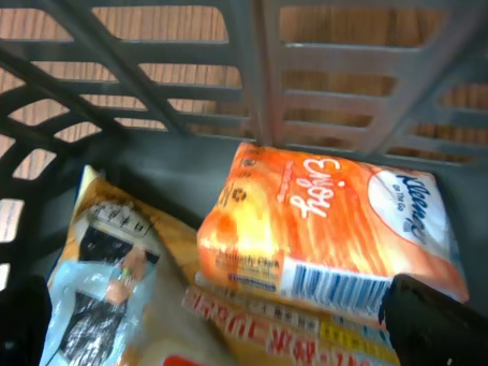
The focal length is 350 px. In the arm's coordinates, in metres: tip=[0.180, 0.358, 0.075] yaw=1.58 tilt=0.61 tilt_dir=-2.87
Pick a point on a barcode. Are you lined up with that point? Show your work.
Barcode: at (343, 291)
Going straight down, the gripper lands at: (221, 284)
Error right in the image ≈ 0.037 m
Error up in the image ≈ 0.000 m
Image right, in the arm's axes = (cos(yaw), sin(yaw)) = (cos(1.58), sin(1.58)) = (-0.009, 1.000)
Image up, in the arm's axes = (-sin(yaw), cos(yaw)) = (-1.000, -0.009)
Move = error right × image right + error up × image up = 0.037 × (-0.009, 1.000) + 0.000 × (-1.000, -0.009) = (0.000, 0.037) m
New position = tip + move = (0.180, 0.358) + (0.000, 0.037) = (0.180, 0.395) m
Distance to move = √(0.000² + 0.037²) = 0.037 m
Lined up (within 0.02 m)? 0.037 ≥ 0.02, so no
